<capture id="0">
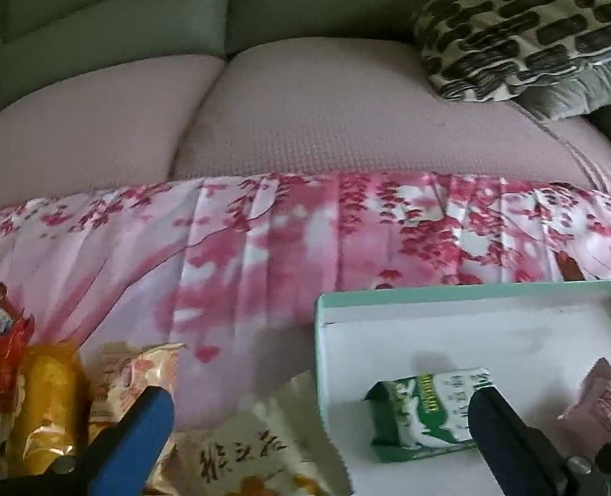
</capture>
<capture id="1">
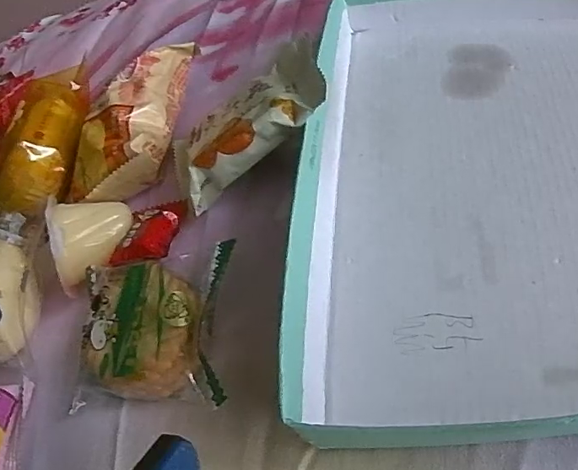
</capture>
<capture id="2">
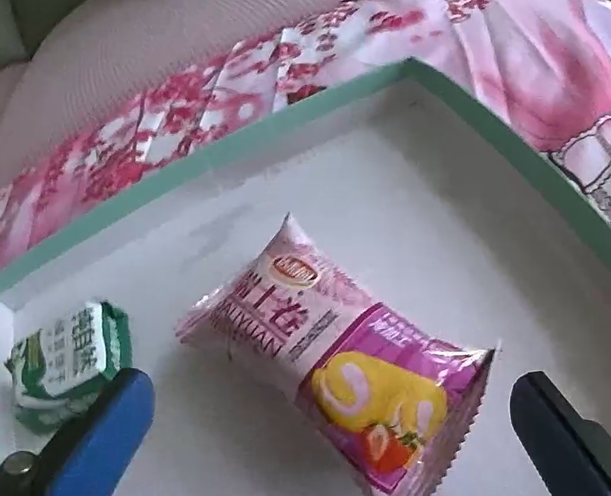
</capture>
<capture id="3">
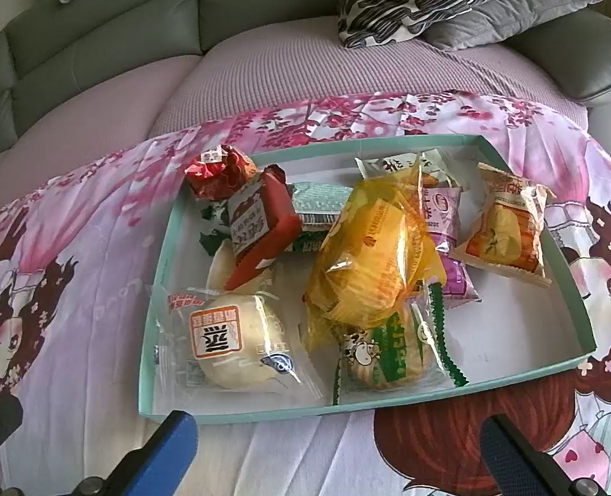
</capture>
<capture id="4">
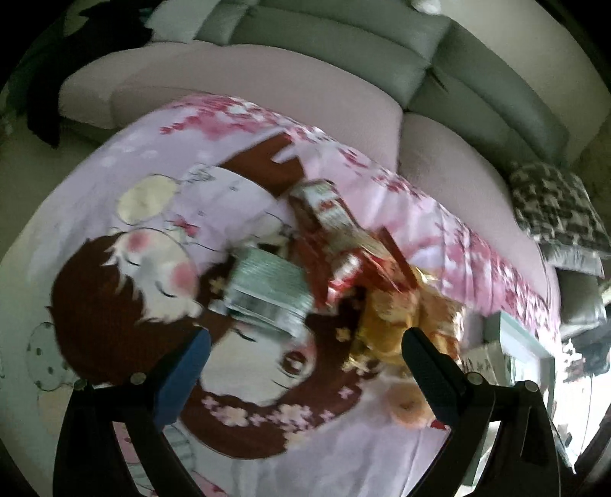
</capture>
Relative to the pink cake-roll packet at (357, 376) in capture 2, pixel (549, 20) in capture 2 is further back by 5.0 inches.
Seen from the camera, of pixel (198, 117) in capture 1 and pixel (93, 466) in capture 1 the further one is pixel (198, 117) in capture 1.
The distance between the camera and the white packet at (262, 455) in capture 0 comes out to 5.5 inches.
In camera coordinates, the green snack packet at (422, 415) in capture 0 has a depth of 6.0 inches.
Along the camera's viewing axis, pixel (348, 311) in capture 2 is 4.9 inches out.
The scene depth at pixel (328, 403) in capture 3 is 7.2 inches.
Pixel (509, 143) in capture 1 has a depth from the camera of 7.9 inches.
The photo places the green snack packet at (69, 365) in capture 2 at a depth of 6.3 inches.
